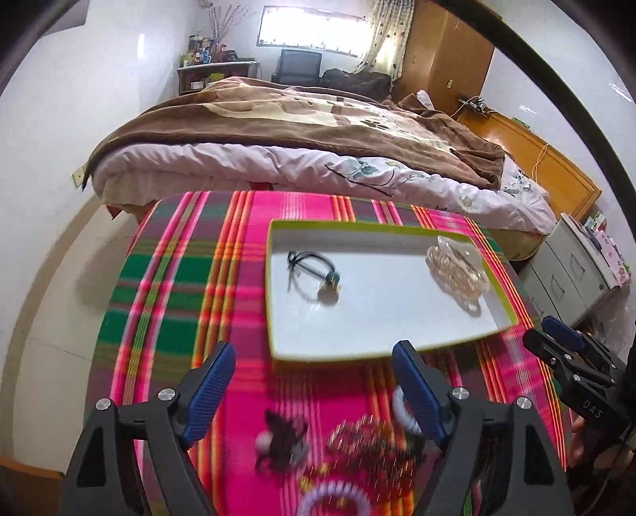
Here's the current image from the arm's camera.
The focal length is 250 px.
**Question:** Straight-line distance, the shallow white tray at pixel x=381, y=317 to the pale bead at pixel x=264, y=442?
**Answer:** Roughly 6.1 in

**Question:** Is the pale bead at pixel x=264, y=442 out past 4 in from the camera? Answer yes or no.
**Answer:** Yes

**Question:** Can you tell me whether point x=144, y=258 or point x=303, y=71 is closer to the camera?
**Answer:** Point x=144, y=258

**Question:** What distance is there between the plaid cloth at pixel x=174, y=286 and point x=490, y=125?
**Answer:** Roughly 85.9 in

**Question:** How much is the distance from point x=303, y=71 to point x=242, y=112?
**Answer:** Roughly 74.0 in

